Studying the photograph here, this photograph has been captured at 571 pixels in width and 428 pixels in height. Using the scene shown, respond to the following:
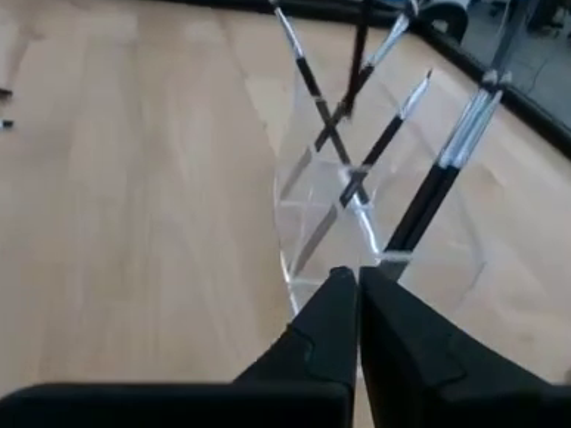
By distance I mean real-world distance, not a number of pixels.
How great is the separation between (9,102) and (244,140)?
0.556 ft

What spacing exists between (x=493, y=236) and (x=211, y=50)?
33.4 cm

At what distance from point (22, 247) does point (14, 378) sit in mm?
76

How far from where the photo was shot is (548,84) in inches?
129.44

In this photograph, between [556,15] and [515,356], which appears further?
[556,15]

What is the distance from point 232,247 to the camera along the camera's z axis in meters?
0.276

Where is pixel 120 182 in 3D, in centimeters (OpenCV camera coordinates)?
(-10.3, -2.0, 30.3)

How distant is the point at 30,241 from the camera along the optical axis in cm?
25.2

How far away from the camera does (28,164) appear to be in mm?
299

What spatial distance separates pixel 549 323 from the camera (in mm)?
273

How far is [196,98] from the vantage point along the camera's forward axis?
1.342ft

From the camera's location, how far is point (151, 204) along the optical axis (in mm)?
292

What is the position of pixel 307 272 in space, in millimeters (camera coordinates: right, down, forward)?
(13, 33, 269)

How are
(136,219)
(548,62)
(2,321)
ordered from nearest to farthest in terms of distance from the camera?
(2,321)
(136,219)
(548,62)

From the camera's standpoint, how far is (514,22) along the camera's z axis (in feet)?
8.834

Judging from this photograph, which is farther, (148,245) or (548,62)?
(548,62)

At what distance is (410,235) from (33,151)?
0.242 metres

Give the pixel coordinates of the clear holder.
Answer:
[341, 225]
